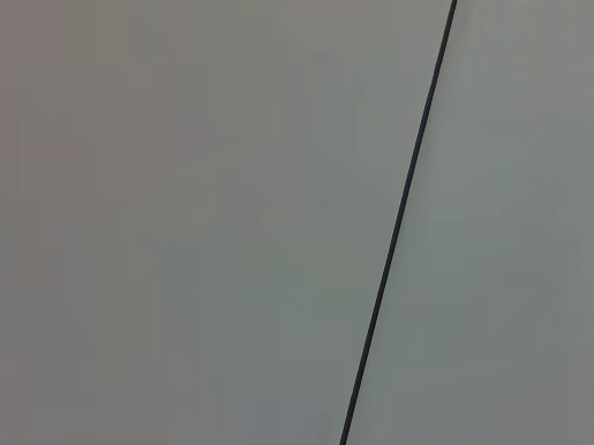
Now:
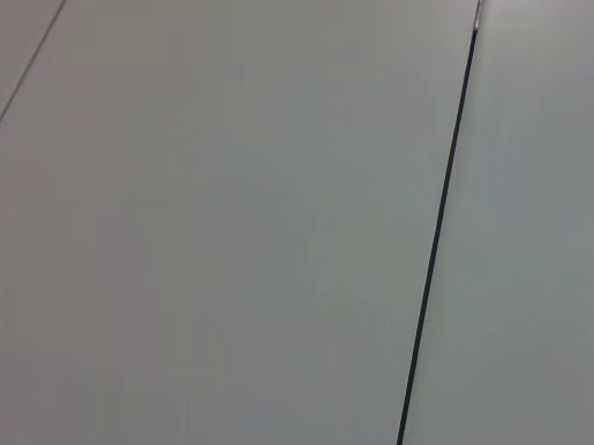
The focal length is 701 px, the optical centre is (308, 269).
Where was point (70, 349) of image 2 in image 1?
[46, 202]
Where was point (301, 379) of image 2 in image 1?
[280, 240]
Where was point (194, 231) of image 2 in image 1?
[174, 85]
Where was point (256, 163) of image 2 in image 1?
[241, 15]
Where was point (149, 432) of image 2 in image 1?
[126, 285]
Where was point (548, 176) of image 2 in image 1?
[548, 40]
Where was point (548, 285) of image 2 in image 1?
[538, 152]
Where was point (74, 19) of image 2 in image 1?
out of view
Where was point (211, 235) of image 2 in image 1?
[192, 91]
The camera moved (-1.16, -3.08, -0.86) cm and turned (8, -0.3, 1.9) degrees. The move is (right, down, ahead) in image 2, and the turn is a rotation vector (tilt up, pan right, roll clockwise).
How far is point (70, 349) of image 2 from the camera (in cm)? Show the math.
Same point in image 1: (46, 202)
Lens distortion: small
With the camera's turn undone = (46, 202) rotated by (-8, 0.3, -1.9) degrees = (50, 309)
Parallax in y = 309 - 349 = -40 px
Pixels from centre = 309 - 269 = 40 px
Depth = (focal length * move down - pixels from centre * move ahead) / parallax = (701 * (-3.08) - 40 * (-0.86)) / (-40) = (-2159.08 - (-34.4)) / (-40) = -2124.68 / (-40) = 53.1 cm
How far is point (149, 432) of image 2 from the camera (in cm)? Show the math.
Same point in image 1: (126, 285)
Lens distortion: small
With the camera's turn undone = (126, 285) rotated by (-8, 0.3, -1.9) degrees = (130, 390)
Parallax in y = 390 - 432 = -42 px
Pixels from centre = 390 - 269 = 121 px
Depth = (focal length * move down - pixels from centre * move ahead) / parallax = (701 * (-3.08) - 121 * (-0.86)) / (-42) = (-2159.08 - (-104.06)) / (-42) = -2055.02 / (-42) = 48.9 cm
